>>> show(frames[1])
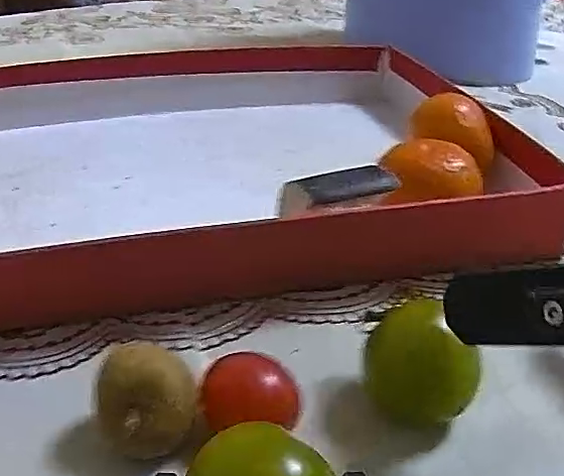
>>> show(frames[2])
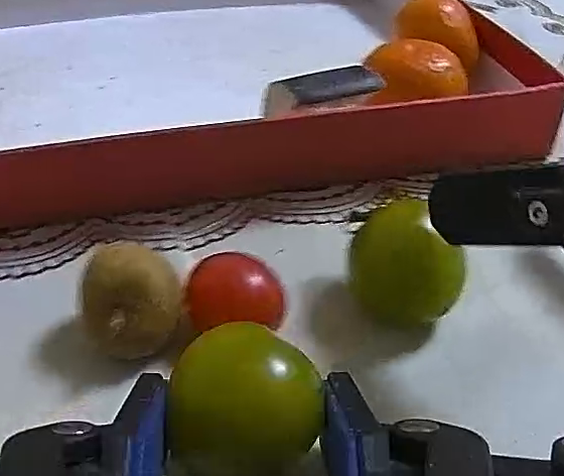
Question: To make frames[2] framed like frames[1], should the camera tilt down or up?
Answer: up

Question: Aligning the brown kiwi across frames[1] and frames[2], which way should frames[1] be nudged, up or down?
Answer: up

